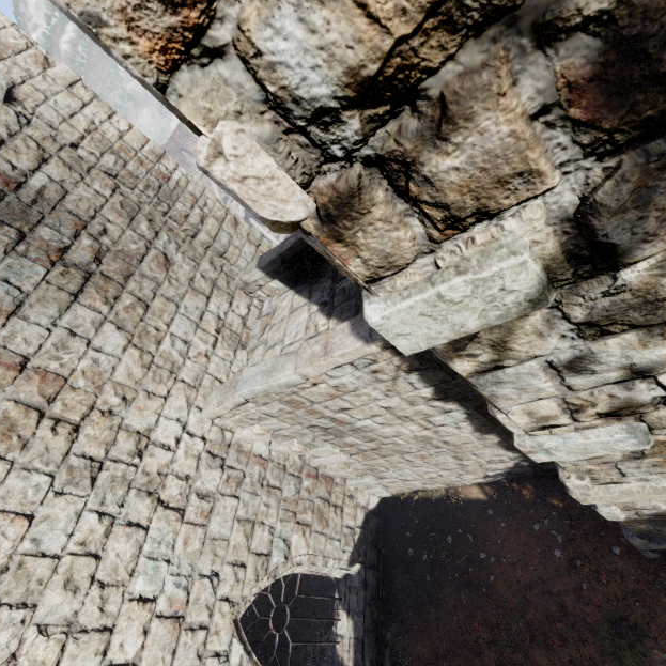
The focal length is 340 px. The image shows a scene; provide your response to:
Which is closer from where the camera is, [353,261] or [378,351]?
[353,261]

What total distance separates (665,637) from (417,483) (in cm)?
431

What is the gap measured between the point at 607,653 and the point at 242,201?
800cm

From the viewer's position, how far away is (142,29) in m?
0.74

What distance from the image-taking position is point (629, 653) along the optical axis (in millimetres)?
4944

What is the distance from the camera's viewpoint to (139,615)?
463cm

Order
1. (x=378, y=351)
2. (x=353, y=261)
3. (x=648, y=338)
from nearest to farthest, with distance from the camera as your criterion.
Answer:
(x=353, y=261) < (x=648, y=338) < (x=378, y=351)

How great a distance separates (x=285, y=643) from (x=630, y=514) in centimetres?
930

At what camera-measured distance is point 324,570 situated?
7.37 metres

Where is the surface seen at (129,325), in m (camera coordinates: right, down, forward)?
(-3.44, -0.12, 5.80)

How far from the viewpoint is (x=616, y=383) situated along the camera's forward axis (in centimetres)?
167

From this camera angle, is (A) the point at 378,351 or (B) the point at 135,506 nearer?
(A) the point at 378,351

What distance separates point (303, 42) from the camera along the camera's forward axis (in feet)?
2.39

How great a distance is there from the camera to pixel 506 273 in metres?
1.09

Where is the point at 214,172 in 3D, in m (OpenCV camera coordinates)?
(-0.34, -0.46, 0.97)

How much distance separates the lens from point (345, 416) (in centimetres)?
538

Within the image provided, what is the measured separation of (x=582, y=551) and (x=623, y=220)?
287 inches

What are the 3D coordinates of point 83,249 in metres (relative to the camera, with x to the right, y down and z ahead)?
(-4.09, -1.37, 5.61)

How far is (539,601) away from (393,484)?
334 cm

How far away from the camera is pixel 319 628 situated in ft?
28.6

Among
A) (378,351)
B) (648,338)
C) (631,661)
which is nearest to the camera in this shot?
(648,338)

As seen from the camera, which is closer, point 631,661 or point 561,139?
point 561,139

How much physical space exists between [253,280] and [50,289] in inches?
141
